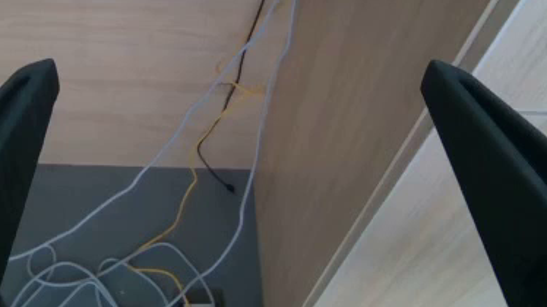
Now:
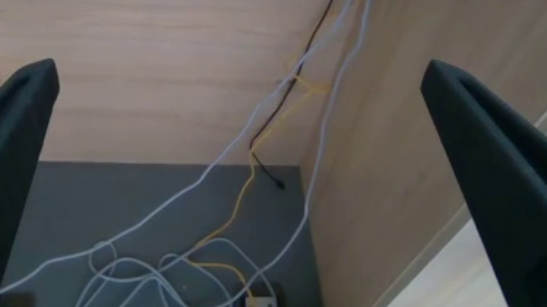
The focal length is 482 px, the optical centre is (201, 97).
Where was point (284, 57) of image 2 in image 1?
[221, 59]
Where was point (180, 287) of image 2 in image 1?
[117, 292]
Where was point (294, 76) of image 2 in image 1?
[235, 79]
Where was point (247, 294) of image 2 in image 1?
[184, 301]
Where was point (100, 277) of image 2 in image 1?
[36, 281]
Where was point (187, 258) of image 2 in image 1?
[128, 262]
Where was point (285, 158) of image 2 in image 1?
[233, 161]
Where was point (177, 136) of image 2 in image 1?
[123, 138]
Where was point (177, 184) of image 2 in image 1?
[124, 187]
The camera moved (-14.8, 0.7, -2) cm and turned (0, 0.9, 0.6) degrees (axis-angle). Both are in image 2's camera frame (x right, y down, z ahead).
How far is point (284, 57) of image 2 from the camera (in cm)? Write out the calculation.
Match in image 1: (221, 59)
Lens distortion: small
Corrected for the turn = (221, 59) rotated by (0, -0.9, -0.6) degrees = (213, 59)
Shift in x = 213 - 284 = -71 px
Pixels from centre = 213 - 201 = 12 px
Depth = (focal length * move right - pixels from centre * move ahead) / shift = (482 * (-14.8) - 12 * (-2)) / (-71) = (-7133.6 - (-24)) / (-71) = -7109.6 / (-71) = 100.1 cm
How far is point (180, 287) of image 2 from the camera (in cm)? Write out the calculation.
Match in image 1: (117, 292)
Lens distortion: small
Corrected for the turn = (117, 292) rotated by (0, -0.9, -0.6) degrees = (111, 293)
Shift in x = 111 - 180 = -69 px
Pixels from centre = 111 - 201 = -90 px
Depth = (focal length * move right - pixels from centre * move ahead) / shift = (482 * (-14.8) - (-90) * (-2)) / (-69) = (-7133.6 - 180) / (-69) = -7313.6 / (-69) = 106.0 cm
